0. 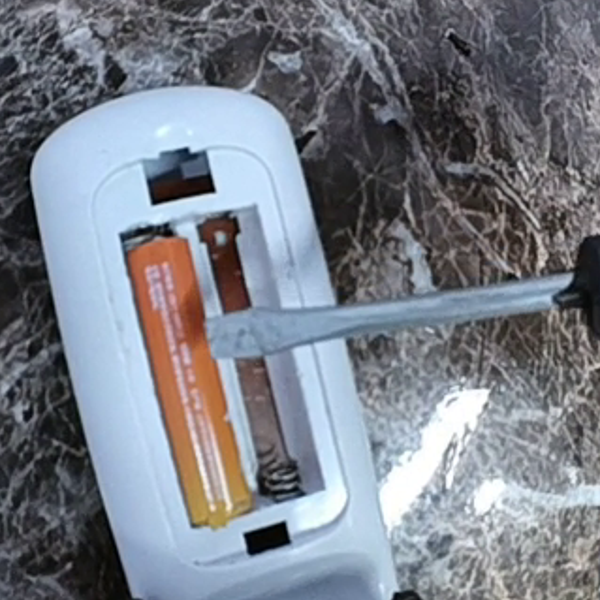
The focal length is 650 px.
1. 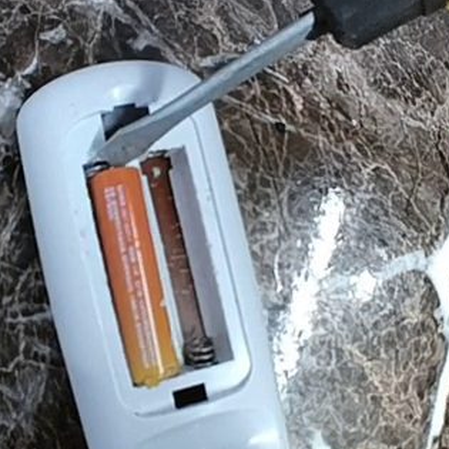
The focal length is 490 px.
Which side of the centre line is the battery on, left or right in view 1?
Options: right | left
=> left
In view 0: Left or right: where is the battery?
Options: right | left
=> left
